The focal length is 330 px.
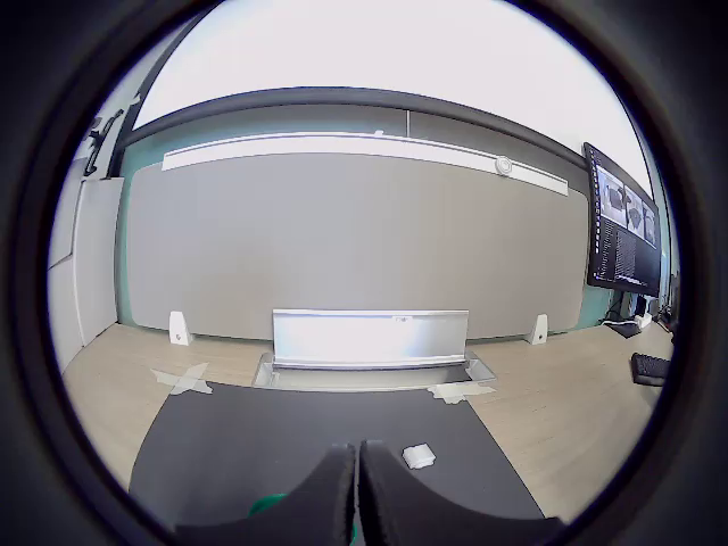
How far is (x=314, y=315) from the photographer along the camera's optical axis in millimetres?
484

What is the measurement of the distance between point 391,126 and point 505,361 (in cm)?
43.6

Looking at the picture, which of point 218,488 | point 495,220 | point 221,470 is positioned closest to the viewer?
point 218,488

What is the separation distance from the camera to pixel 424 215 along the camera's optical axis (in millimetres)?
482

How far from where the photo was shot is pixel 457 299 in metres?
0.521

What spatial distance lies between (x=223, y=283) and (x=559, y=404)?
54.4cm

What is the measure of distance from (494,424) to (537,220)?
385mm

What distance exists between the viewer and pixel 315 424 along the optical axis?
317 millimetres

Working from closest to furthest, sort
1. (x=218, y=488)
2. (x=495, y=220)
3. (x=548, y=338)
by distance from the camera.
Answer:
1. (x=218, y=488)
2. (x=495, y=220)
3. (x=548, y=338)

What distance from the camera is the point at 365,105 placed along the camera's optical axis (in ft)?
1.429

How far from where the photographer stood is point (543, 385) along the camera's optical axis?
0.391 m

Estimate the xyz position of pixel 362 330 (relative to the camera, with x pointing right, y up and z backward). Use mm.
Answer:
(-8, -74, -493)

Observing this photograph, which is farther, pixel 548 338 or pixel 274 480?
pixel 548 338

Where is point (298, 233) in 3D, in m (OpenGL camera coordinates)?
(-0.101, 0.071, -0.465)

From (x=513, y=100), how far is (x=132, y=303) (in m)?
0.866

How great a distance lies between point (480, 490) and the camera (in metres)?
0.202

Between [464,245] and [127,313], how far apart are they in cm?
70.1

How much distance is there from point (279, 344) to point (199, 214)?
248 millimetres

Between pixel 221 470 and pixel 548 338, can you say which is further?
pixel 548 338

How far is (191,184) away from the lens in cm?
42.1

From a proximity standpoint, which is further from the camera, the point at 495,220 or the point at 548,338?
the point at 548,338

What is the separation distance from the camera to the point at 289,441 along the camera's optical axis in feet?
0.919

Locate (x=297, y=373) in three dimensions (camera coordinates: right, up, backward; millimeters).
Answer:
(-109, -143, -479)
